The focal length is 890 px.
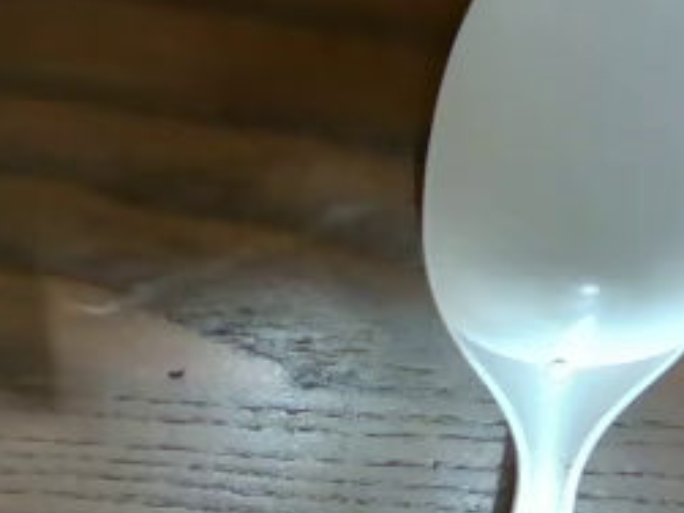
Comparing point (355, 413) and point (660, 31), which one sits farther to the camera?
point (355, 413)

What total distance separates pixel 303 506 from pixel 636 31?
0.241 feet

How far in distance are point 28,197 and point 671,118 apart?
7.5 centimetres

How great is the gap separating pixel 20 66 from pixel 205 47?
21mm

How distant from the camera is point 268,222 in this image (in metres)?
0.11

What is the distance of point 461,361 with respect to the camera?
0.365 feet

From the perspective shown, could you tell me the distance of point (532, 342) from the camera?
10.8 cm

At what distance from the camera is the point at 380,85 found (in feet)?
0.33

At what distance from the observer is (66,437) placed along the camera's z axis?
0.386 ft

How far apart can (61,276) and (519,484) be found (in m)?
0.06

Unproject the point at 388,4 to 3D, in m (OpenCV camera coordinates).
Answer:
(0.005, -0.028, 0.097)

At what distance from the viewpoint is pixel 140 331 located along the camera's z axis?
112mm

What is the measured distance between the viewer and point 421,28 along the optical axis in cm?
9.7

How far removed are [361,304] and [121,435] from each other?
0.120 ft

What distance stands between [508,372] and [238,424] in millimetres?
35

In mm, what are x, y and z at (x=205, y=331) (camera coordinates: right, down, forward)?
(-17, 9, 111)

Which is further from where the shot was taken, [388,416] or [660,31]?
[388,416]

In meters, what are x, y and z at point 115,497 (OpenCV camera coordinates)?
(-0.030, 0.032, 0.121)

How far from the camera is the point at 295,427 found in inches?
4.55

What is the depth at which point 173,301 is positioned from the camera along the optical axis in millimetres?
110

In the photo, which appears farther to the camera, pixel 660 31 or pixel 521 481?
pixel 521 481
